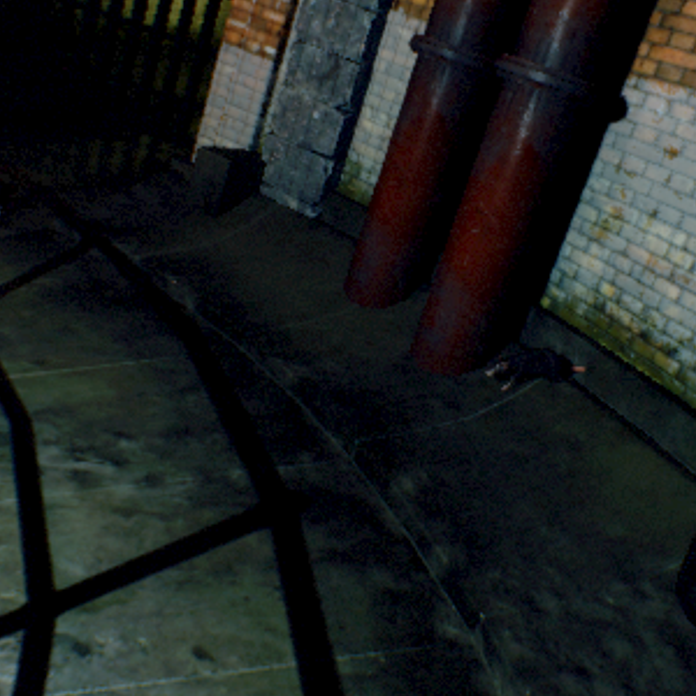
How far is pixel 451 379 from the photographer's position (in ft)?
14.4

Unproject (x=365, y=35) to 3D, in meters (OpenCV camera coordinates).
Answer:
(0.14, -2.30, 5.21)

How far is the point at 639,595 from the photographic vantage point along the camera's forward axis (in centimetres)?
309

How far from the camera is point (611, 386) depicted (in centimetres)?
406

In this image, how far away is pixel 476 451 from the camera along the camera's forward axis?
3851 mm

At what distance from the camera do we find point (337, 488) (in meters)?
3.55

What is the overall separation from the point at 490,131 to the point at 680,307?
1427 millimetres

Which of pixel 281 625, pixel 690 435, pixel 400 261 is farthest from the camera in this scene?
pixel 400 261

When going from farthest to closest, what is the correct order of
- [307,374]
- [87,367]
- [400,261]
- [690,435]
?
[400,261]
[307,374]
[87,367]
[690,435]

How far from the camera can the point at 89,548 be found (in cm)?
286

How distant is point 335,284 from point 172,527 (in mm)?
2492

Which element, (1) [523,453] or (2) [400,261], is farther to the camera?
(2) [400,261]

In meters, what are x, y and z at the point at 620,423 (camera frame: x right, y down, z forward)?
(1.47, 0.39, 3.90)

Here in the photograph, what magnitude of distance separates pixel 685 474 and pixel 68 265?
12.5 feet

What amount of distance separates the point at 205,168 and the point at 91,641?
3951 millimetres

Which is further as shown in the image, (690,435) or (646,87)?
(646,87)

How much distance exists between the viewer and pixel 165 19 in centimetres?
928

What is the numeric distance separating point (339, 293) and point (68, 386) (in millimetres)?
1943

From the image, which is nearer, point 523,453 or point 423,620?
point 423,620

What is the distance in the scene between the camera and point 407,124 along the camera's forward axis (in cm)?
456

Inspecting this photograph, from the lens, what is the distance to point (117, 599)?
2.69 meters

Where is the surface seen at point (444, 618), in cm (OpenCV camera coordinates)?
(39, 100, 298)

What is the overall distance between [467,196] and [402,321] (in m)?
1.04
